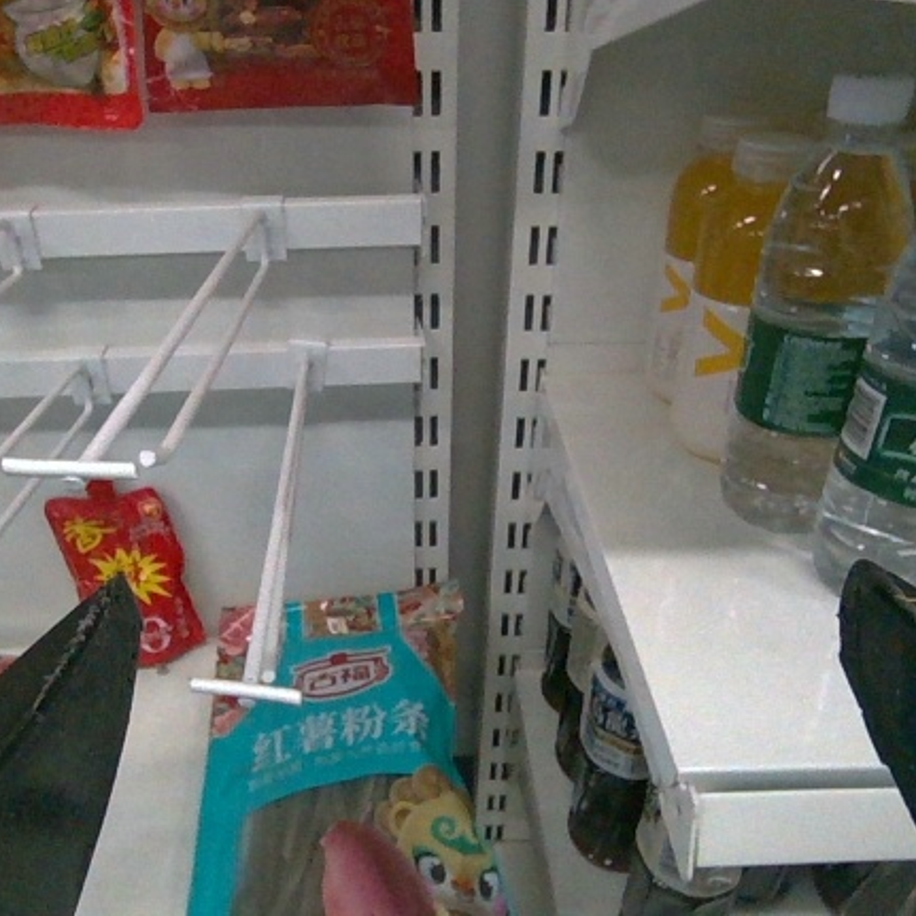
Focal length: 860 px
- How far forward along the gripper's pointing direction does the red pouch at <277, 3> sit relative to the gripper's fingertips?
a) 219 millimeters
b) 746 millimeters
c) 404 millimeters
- c
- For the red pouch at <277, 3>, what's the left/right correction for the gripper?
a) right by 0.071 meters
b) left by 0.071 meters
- b
